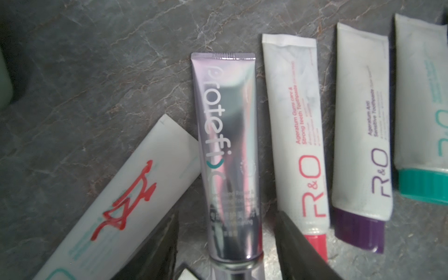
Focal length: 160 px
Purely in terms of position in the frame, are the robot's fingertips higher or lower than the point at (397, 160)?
lower
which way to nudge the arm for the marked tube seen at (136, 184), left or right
left
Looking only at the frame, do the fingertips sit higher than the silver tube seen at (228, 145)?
no
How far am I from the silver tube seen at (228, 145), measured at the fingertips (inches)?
1.8
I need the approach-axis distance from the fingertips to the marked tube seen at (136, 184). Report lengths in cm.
1.7
